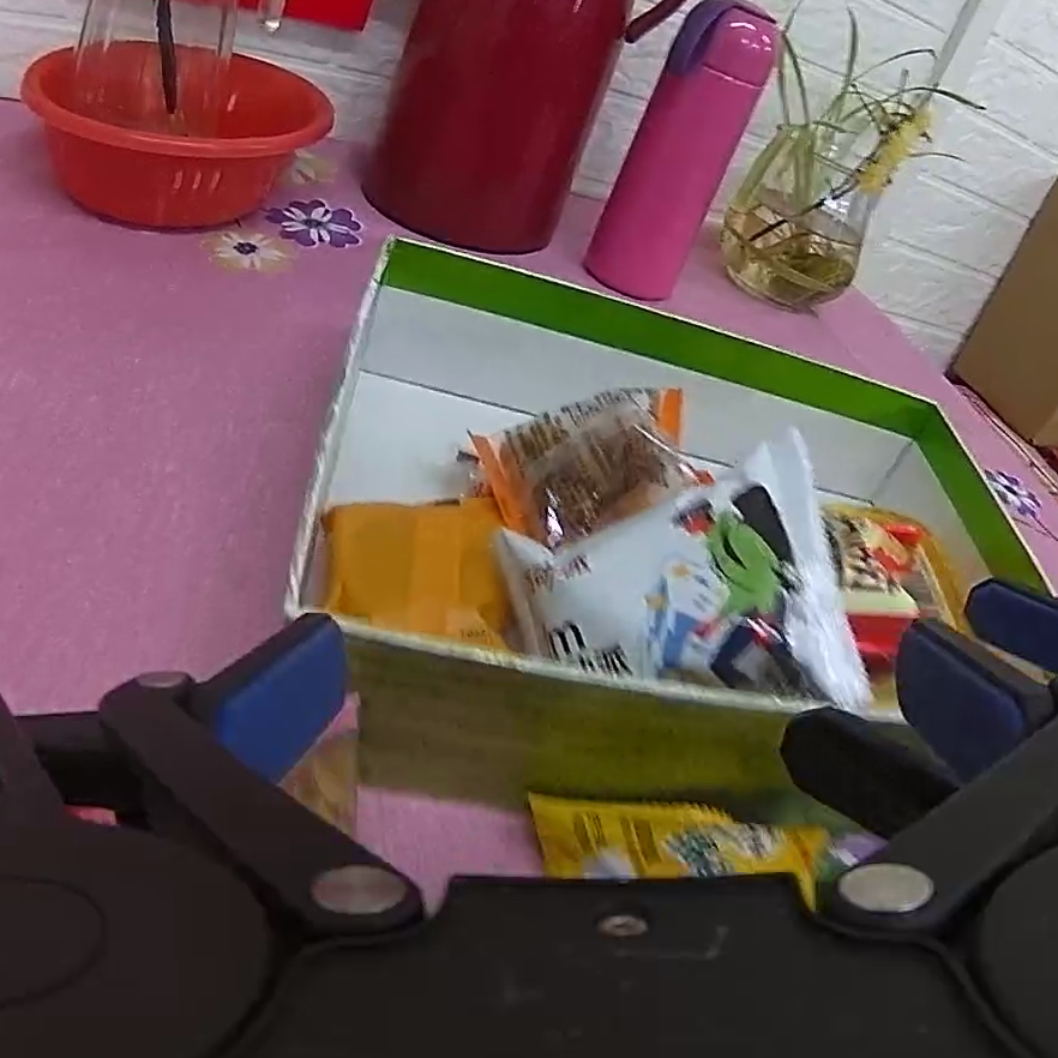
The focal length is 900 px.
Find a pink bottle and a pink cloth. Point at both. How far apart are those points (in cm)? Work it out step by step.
Pink bottle: pixel (717, 68), depth ≈ 49.1 cm
Pink cloth: pixel (110, 448), depth ≈ 29.0 cm
Gap in the image plane ≈ 32.3 cm
Depth gap = 49.1 - 29.0 = 20.1 cm
Straight-line distance = sqrt(gap in the image plane^2 + depth gap^2) = sqrt(32.3^2 + 20.1^2) = 38.0 cm
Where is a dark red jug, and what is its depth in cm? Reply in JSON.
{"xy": [517, 31], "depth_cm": 48.3}
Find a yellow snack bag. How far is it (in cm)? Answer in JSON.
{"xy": [584, 837], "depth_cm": 21.3}
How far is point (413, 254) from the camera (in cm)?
35.6
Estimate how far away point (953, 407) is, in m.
0.627
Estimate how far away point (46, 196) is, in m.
0.404
